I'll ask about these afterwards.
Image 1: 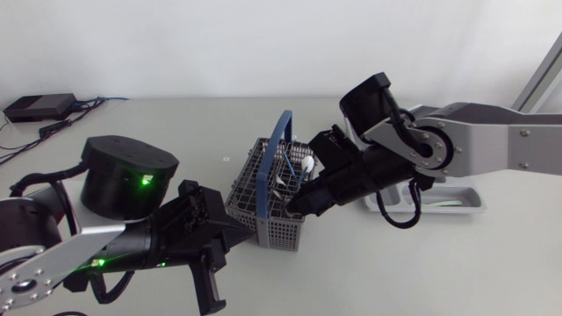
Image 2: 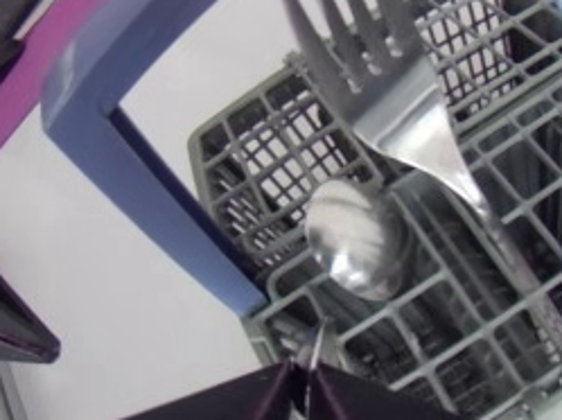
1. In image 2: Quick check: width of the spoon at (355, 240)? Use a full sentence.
A grasp on the spoon at (355, 240) requires a jaw opening of about 2.3 cm.
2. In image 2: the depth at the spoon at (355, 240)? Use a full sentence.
The z-distance from the camera to the spoon at (355, 240) is 12.4 cm.
